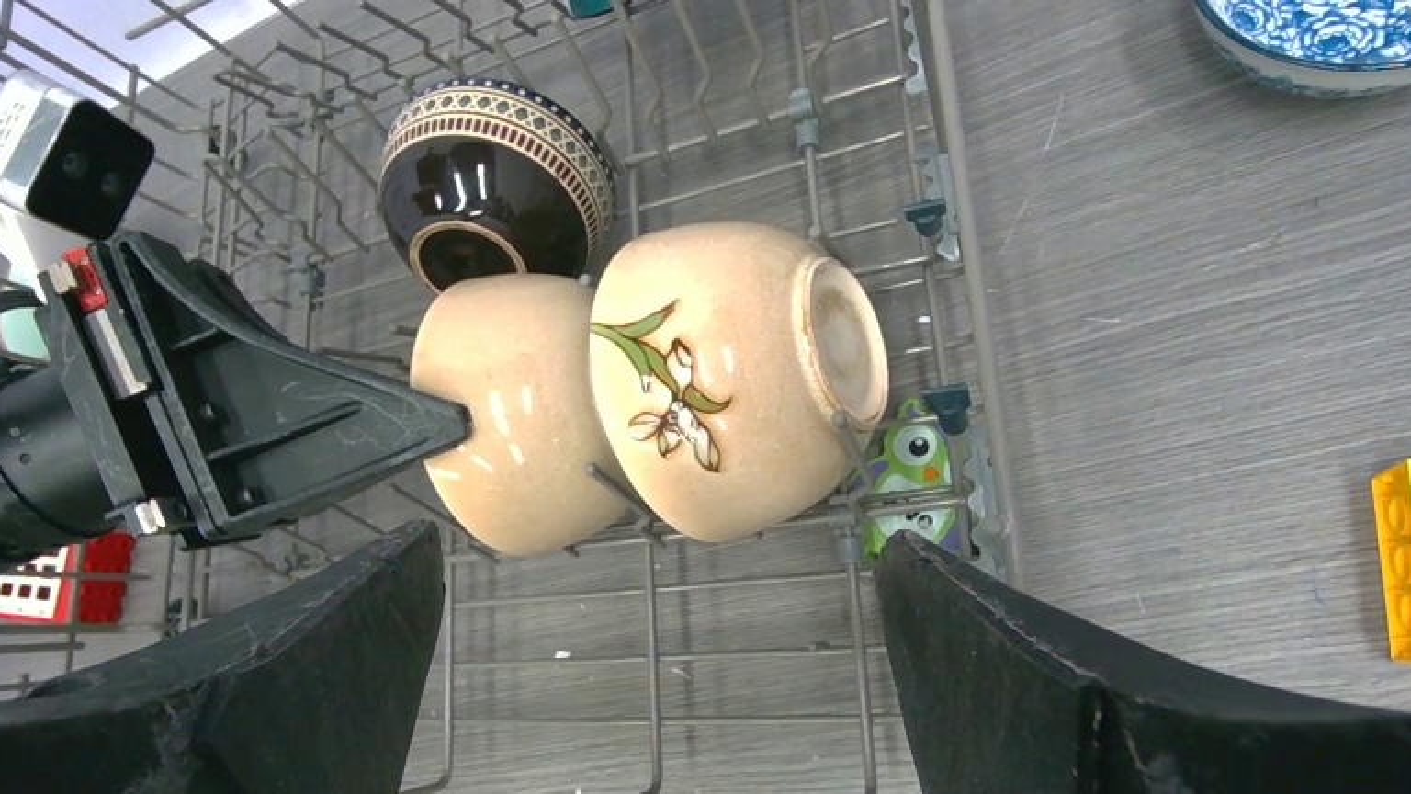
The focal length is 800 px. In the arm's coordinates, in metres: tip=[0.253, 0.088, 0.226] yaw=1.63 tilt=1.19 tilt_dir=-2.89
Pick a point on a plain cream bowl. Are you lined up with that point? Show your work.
Plain cream bowl: at (520, 432)
Where the gripper would land if lowered vertically: (878, 618)
Offset right in the image ~ -0.094 m
Offset up in the image ~ 0.058 m
Image right, in the arm's axes = (cos(yaw), sin(yaw)) = (cos(1.63), sin(1.63)) = (-0.059, 0.998)
Image up, in the arm's axes = (-sin(yaw), cos(yaw)) = (-0.998, -0.059)
Move = offset right * image right + offset up * image up = -0.094 * (-0.059, 0.998) + 0.058 * (-0.998, -0.059) = (-0.052, -0.097) m
Target = tip + move = (0.253, 0.088) + (-0.052, -0.097) = (0.201, -0.009) m
Length of the move = sqrt((-0.052)**2 + (-0.097)**2) = 0.110 m
Lined up (within 0.02 m)? 0.110 >= 0.02, so no
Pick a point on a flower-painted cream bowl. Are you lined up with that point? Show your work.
Flower-painted cream bowl: at (713, 377)
Where the gripper would land if lowered vertically: (878, 618)
Offset right in the image ~ -0.019 m
Offset up in the image ~ 0.064 m
Image right, in the arm's axes = (cos(yaw), sin(yaw)) = (cos(1.63), sin(1.63)) = (-0.059, 0.998)
Image up, in the arm's axes = (-sin(yaw), cos(yaw)) = (-0.998, -0.059)
Move = offset right * image right + offset up * image up = -0.019 * (-0.059, 0.998) + 0.064 * (-0.998, -0.059) = (-0.063, -0.023) m
Target = tip + move = (0.253, 0.088) + (-0.063, -0.023) = (0.190, 0.065) m
Length of the move = sqrt((-0.063)**2 + (-0.023)**2) = 0.067 m
Lined up (within 0.02 m)? 0.067 >= 0.02, so no
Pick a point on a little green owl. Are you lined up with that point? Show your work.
Little green owl: at (912, 460)
Where the gripper would land if lowered vertically: (878, 618)
Offset right in the image ~ 0.022 m
Offset up in the image ~ 0.062 m
Image right, in the arm's axes = (cos(yaw), sin(yaw)) = (cos(1.63), sin(1.63)) = (-0.059, 0.998)
Image up, in the arm's axes = (-sin(yaw), cos(yaw)) = (-0.998, -0.059)
Move = offset right * image right + offset up * image up = 0.022 * (-0.059, 0.998) + 0.062 * (-0.998, -0.059) = (-0.063, 0.018) m
Target = tip + move = (0.253, 0.088) + (-0.063, 0.018) = (0.190, 0.106) m
Length of the move = sqrt((-0.063)**2 + 0.018**2) = 0.066 m
Lined up (within 0.02 m)? 0.066 >= 0.02, so no
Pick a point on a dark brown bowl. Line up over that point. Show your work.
Dark brown bowl: at (496, 175)
Where the gripper would land if lowered vertically: (878, 618)
Offset right in the image ~ -0.124 m
Offset up in the image ~ 0.179 m
Image right, in the arm's axes = (cos(yaw), sin(yaw)) = (cos(1.63), sin(1.63)) = (-0.059, 0.998)
Image up, in the arm's axes = (-sin(yaw), cos(yaw)) = (-0.998, -0.059)
Move = offset right * image right + offset up * image up = -0.124 * (-0.059, 0.998) + 0.179 * (-0.998, -0.059) = (-0.171, -0.134) m
Target = tip + move = (0.253, 0.088) + (-0.171, -0.134) = (0.082, -0.046) m
Length of the move = sqrt((-0.171)**2 + (-0.134)**2) = 0.217 m
Lined up before the move (within 0.02 m)? 0.217 >= 0.02, so no
